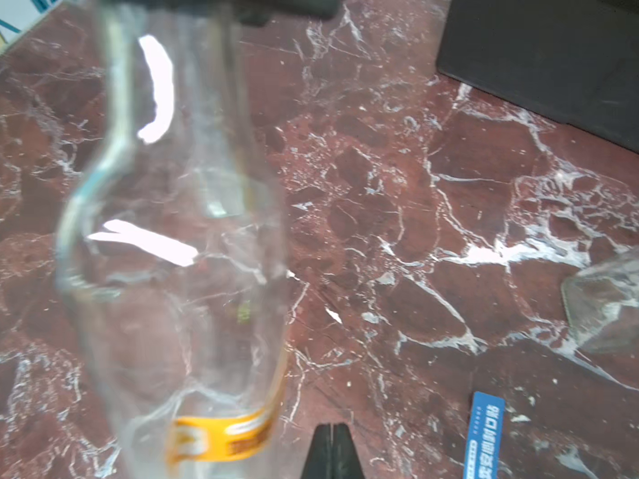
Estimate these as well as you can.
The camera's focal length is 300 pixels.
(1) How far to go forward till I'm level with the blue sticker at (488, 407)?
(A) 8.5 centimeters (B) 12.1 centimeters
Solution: A
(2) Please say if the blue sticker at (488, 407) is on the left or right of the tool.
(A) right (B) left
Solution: A
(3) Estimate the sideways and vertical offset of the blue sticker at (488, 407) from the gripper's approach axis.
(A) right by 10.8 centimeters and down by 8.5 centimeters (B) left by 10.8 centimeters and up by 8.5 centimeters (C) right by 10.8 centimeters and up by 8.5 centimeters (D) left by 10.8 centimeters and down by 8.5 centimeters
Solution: A
